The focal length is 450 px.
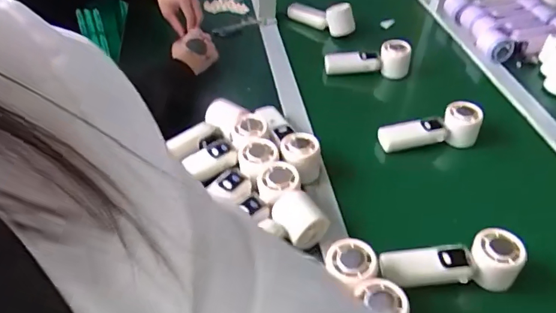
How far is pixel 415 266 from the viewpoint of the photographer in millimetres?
538

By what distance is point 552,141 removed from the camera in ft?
2.499

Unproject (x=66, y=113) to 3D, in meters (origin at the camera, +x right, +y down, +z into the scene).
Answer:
(-0.072, -0.015, 0.153)

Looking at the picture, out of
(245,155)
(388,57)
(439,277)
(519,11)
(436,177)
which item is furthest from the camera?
(519,11)

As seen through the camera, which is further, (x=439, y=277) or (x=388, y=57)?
(x=388, y=57)

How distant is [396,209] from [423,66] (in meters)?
0.488

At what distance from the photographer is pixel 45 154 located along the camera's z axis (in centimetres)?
15.3

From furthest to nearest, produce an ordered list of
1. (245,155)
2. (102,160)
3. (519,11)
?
(519,11)
(245,155)
(102,160)

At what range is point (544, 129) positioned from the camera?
2.597 feet

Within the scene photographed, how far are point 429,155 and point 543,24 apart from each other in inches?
19.58

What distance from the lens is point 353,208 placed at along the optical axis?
0.774m

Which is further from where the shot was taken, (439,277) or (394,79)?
(394,79)

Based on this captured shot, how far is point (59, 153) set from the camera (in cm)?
15.4

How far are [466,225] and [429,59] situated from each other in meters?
0.494

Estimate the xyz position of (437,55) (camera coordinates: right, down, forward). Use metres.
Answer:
(0.383, -0.242, 1.073)

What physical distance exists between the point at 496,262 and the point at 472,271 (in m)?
0.029

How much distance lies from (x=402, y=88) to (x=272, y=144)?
418mm

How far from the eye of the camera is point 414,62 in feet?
3.782

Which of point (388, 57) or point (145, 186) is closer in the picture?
point (145, 186)

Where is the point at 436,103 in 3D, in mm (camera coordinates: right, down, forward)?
(372, -124, 1048)

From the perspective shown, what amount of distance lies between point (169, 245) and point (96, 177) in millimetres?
38

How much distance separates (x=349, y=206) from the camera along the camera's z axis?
77.3 centimetres

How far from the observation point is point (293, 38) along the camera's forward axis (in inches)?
44.99
